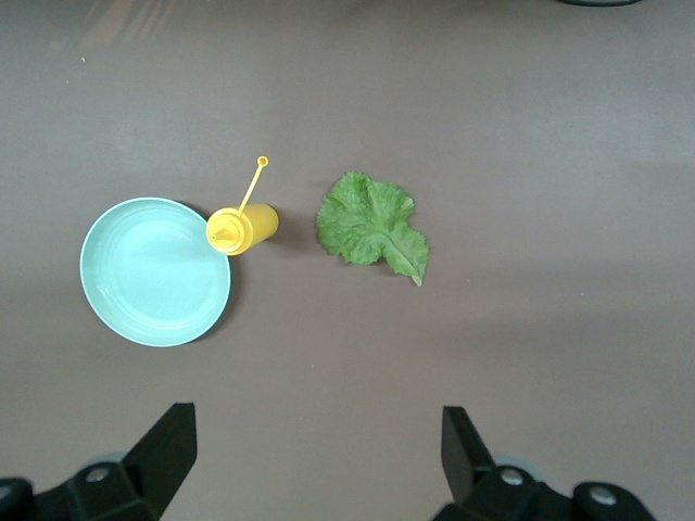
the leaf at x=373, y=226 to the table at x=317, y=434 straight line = 31.1 centimeters.
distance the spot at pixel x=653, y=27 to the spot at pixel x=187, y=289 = 67.5 centimeters.
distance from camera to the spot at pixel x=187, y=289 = 56.7 centimeters.
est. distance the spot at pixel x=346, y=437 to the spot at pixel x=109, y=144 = 51.6 centimeters.
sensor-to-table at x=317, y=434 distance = 60.5 centimeters.
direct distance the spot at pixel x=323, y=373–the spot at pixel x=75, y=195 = 41.2 centimeters.
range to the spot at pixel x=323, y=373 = 59.0 centimeters.
